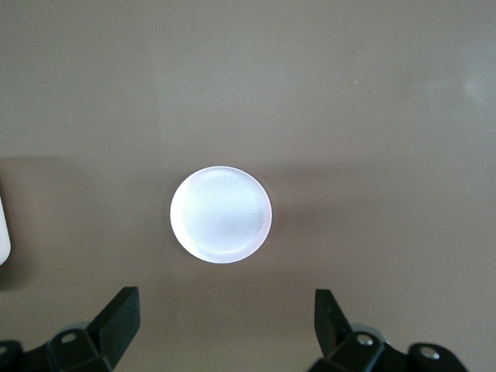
Distance from the claw tips to the plate located at (221, 211) is estimated at 0.40 meters.
